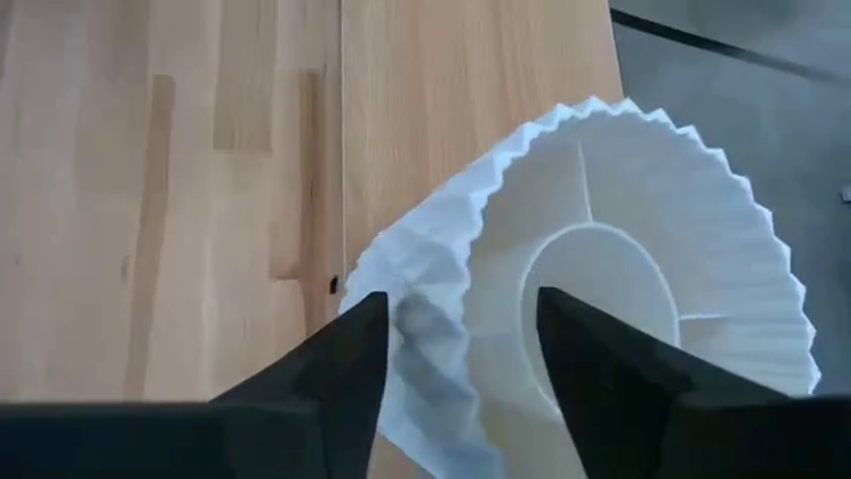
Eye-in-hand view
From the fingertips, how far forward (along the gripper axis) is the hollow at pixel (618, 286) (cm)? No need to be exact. Approximately 6 centimetres
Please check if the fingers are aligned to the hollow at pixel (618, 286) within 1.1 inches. No
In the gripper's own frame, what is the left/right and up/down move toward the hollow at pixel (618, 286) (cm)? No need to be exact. Right by 7 centimetres, then down by 2 centimetres
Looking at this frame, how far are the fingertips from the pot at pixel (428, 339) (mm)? Approximately 16 millimetres
